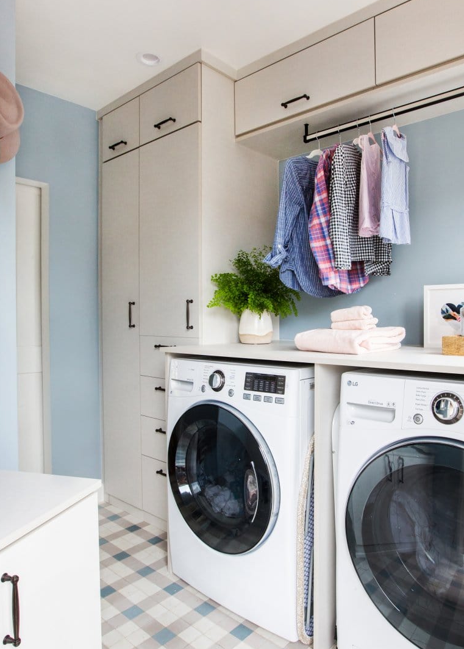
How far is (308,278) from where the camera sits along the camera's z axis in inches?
84.3

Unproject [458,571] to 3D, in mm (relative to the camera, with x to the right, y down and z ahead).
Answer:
(572, 623, 1070)

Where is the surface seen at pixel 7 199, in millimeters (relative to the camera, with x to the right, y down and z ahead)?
(-769, -429, 1577)

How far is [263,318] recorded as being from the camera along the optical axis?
2.15 metres

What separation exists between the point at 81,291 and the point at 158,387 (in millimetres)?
817

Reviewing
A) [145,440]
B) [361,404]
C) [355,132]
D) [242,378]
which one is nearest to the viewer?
[361,404]

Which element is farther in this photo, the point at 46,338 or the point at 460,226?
the point at 46,338

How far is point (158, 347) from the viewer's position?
2313 mm

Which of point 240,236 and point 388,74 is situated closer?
point 388,74

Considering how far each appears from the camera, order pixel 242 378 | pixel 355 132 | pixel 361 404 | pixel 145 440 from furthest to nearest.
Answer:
pixel 145 440 > pixel 355 132 > pixel 242 378 > pixel 361 404

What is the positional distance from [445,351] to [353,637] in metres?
0.96

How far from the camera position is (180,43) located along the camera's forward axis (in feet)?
6.89

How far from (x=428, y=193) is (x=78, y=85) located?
195 centimetres

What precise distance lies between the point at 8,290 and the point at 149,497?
144cm

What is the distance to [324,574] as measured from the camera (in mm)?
1494

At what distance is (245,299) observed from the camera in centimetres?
211

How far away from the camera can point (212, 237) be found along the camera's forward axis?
221 centimetres

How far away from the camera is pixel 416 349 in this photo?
5.82ft

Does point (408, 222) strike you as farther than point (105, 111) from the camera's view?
No

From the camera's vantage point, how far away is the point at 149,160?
2.43 m

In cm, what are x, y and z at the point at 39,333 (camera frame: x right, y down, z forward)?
(-111, 5, 263)

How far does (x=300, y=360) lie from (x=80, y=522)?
2.65 ft

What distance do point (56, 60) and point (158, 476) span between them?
2198mm
